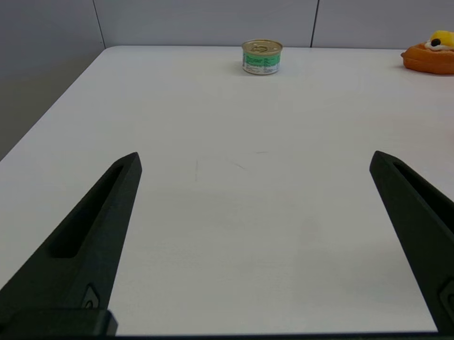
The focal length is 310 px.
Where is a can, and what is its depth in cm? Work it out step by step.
Location: (261, 48)
Edge pixels: (242, 57), (280, 57)
Apparent size = 280 − 242 = 38 px
Actual size ≈ 5.9 cm
Distance = focal length × actual size ÷ apparent size = 310 × 5.9 ÷ 38 = 48.1 cm
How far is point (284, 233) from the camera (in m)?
0.248
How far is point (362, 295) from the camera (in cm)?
20.8
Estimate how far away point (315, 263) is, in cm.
22.7
